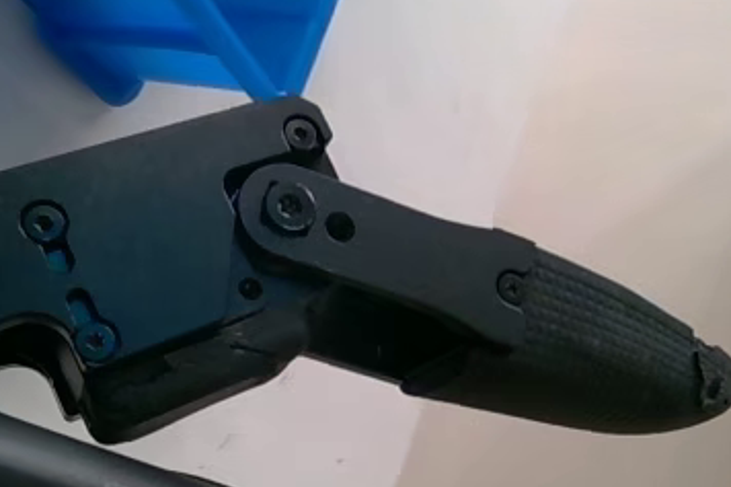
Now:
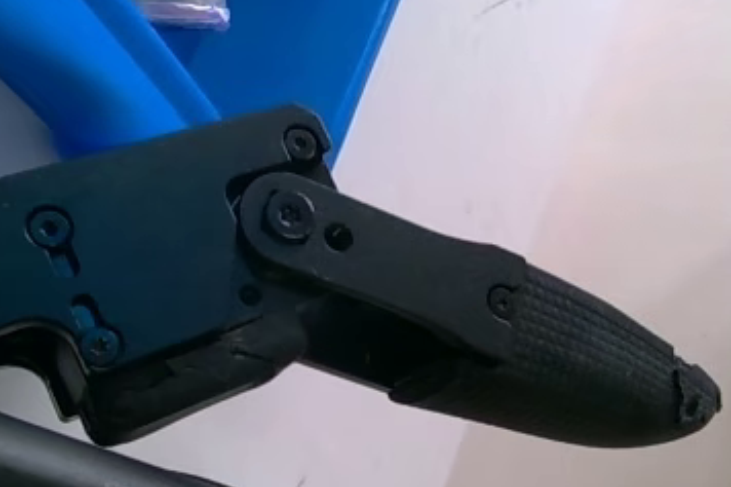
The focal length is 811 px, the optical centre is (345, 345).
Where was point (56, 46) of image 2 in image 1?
out of view
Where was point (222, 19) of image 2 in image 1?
out of view
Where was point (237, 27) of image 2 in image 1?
out of view
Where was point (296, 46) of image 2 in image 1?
out of view
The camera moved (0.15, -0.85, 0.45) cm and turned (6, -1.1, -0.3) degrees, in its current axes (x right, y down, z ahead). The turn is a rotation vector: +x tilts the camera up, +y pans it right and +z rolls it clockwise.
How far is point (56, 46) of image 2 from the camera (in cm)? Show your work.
Match in image 1: out of view, so can't triangulate
Depth by eye ≈ 20.7 cm
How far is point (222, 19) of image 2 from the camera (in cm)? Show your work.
Match in image 1: out of view, so can't triangulate
Depth by eye ≈ 24.2 cm
